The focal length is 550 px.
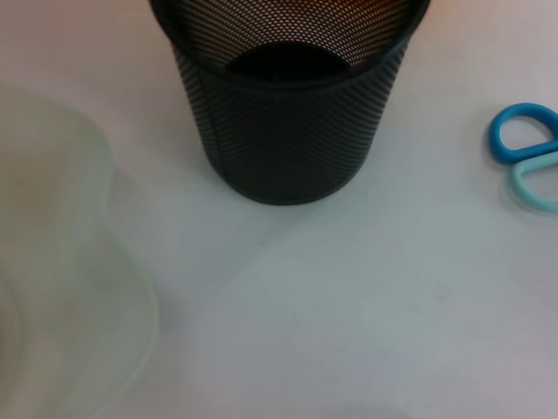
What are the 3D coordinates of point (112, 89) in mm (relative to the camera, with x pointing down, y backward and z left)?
(-57, -263, 79)

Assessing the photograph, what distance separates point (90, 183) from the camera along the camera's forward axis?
200 mm

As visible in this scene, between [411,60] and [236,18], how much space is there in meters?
0.09

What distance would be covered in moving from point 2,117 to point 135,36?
0.09 metres

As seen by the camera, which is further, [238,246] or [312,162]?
[238,246]

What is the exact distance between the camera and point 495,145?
0.808 feet

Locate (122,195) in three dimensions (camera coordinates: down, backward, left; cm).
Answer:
(-0.6, -24.7, 7.0)

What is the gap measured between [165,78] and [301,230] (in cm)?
9.9

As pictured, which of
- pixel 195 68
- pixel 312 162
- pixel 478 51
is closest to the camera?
pixel 195 68

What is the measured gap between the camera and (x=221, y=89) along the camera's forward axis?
0.530ft

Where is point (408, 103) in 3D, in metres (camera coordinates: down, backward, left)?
(-0.049, -0.260, -0.060)

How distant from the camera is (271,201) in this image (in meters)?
0.24

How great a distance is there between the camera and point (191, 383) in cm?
22.2

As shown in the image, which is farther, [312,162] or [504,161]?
[504,161]

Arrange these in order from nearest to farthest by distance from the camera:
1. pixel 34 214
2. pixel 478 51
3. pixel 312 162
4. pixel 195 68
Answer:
1. pixel 195 68
2. pixel 312 162
3. pixel 34 214
4. pixel 478 51

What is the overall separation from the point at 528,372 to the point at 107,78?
224mm

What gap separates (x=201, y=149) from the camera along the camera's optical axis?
254 mm

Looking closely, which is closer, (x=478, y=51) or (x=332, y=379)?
(x=332, y=379)

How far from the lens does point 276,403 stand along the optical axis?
21.9 cm

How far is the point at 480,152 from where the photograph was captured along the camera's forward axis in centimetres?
25.1

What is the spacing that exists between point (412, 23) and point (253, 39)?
11.5cm

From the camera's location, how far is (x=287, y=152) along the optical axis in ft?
0.64

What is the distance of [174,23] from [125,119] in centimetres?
9.4
